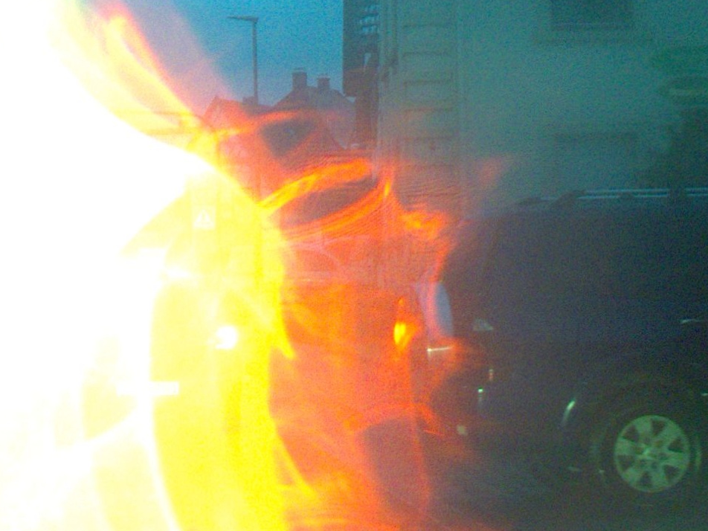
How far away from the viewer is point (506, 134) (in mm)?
34224

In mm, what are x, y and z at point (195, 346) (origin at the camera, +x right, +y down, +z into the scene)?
(-1315, 668, 21184)

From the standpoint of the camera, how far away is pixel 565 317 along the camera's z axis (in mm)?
14687

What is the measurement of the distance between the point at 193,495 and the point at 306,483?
0.95 m

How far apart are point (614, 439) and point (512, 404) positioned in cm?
61

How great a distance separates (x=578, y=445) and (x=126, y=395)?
7.27 metres

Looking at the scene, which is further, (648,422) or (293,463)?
(293,463)

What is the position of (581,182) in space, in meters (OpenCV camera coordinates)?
(3.05, -1.11, 34.40)

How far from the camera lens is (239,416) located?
21.1 m

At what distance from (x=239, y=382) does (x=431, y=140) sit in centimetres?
1340

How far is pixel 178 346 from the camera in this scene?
2114cm

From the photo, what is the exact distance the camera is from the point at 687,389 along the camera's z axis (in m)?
14.7

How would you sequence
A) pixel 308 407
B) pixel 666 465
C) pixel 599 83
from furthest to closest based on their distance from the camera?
pixel 599 83 > pixel 308 407 > pixel 666 465

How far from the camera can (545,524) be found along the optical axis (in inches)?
575

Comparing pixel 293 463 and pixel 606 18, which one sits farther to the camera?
pixel 606 18

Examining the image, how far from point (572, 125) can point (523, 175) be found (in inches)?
36.1

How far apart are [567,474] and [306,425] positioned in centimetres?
540

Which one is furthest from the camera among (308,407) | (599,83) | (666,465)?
(599,83)

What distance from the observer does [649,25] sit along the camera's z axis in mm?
34226

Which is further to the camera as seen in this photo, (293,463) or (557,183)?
(557,183)

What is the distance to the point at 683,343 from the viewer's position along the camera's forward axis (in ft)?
48.0

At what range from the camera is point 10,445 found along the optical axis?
20896 millimetres

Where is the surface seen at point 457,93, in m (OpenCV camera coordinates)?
(1.38, -2.29, 34.18)
